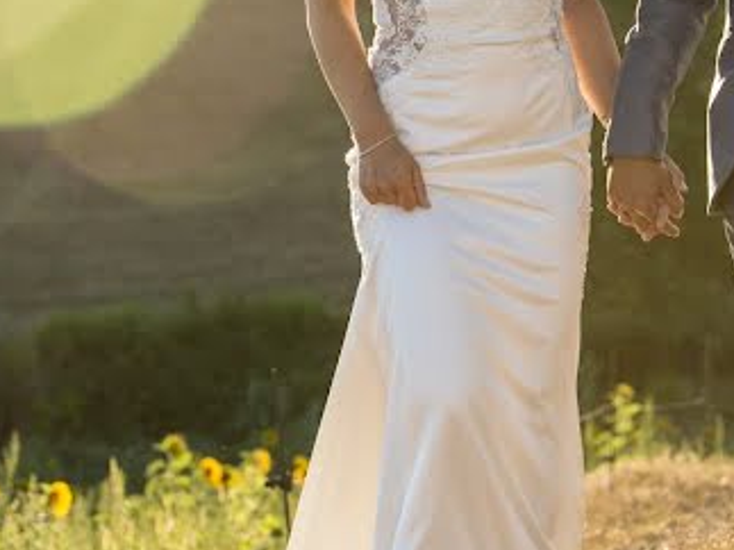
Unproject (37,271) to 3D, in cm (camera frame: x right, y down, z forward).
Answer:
(-379, -4, 2758)

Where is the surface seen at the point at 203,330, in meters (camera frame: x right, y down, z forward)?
(-1.38, 0.47, 20.22)

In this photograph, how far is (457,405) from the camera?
5.45 metres

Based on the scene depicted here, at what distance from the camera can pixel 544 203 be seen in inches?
219

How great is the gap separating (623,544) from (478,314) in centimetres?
324

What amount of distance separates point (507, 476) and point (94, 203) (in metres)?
24.4

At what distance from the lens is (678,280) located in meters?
19.5

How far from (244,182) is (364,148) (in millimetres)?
25052

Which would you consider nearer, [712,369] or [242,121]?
[712,369]

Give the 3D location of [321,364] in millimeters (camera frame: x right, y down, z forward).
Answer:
(-383, 755, 20295)

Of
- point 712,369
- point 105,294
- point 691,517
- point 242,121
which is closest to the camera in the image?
point 691,517

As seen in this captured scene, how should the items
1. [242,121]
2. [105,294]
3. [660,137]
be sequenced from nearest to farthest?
1. [660,137]
2. [105,294]
3. [242,121]

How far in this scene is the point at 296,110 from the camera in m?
33.3

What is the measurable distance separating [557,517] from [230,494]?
4532mm

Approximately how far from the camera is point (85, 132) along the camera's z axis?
31950 mm

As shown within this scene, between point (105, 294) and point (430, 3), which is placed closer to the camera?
point (430, 3)

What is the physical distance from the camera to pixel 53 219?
2908cm

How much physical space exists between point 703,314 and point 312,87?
15.3 m

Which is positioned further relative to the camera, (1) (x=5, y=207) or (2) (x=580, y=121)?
(1) (x=5, y=207)

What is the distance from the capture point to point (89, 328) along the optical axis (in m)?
20.1

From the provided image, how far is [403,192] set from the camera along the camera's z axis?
217 inches

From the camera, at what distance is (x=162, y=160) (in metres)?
31.3

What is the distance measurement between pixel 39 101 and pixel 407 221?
27.7m
